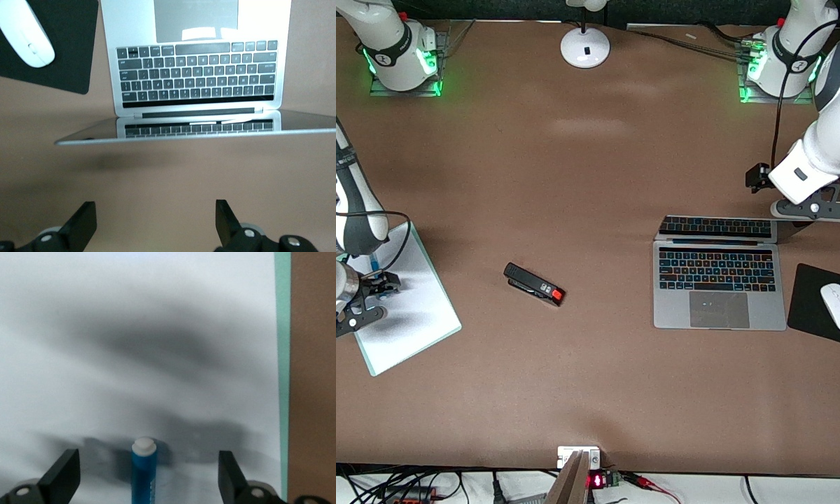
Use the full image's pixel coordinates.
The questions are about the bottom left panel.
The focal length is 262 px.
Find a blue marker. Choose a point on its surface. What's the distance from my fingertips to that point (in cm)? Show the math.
Where the fingertips would meet: at (151, 459), depth ≈ 16.4 cm
Blue marker: at (143, 485), depth ≈ 16.2 cm
Forward = object depth - fingertip depth = 16.2 - 16.4 = -0.2 cm
Right of the fingertips ≈ -0.5 cm
Down from the fingertips ≈ 1.6 cm
Distance = √(forward² + right² + down²) = √((-0.2)² + (-0.5)² + 1.6²) = 1.7 cm
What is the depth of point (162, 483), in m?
0.18
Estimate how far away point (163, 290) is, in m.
0.15
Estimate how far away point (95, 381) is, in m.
0.16
